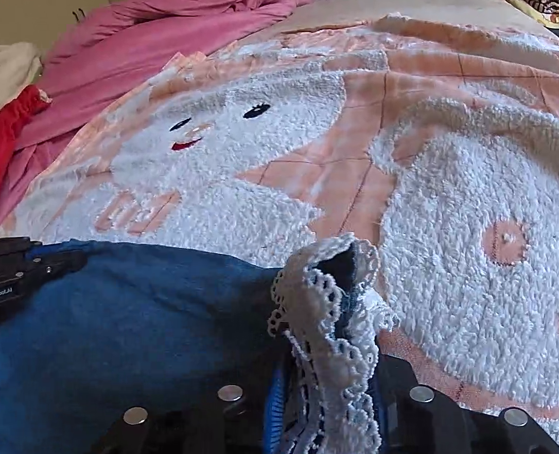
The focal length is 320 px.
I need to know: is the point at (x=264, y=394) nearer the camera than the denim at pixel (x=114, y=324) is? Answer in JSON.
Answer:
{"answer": true}
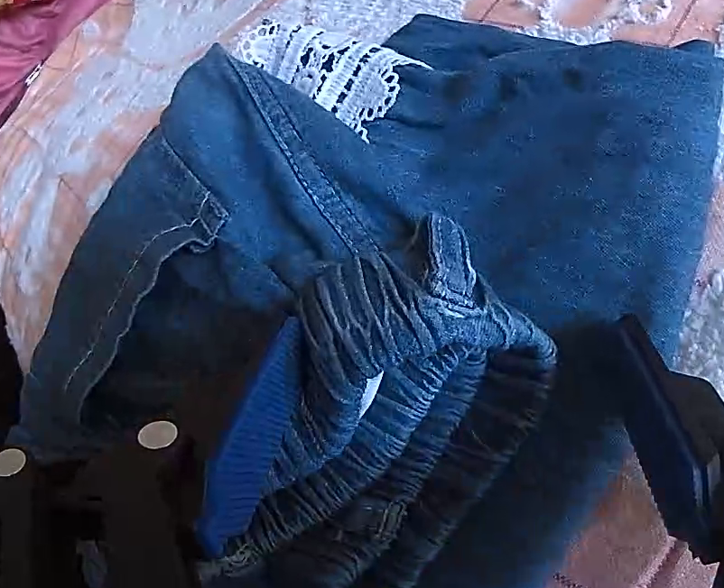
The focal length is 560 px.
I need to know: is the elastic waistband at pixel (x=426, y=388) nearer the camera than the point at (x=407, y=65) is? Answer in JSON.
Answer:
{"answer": true}
